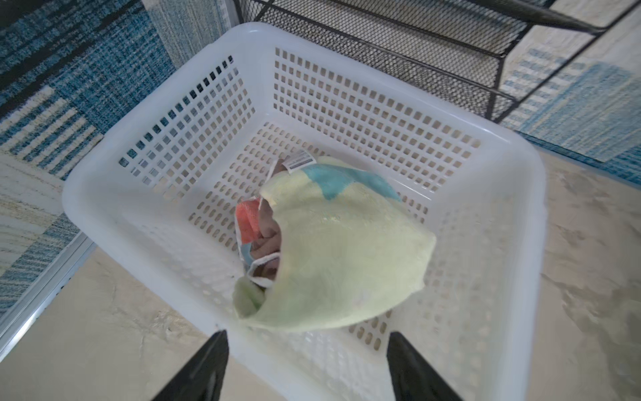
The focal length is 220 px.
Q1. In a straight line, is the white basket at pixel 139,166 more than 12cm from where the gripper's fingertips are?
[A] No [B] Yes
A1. [B]

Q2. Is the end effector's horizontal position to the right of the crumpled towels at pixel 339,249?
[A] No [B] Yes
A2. [A]

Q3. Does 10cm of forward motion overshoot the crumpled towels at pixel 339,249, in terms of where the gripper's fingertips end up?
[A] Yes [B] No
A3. [A]

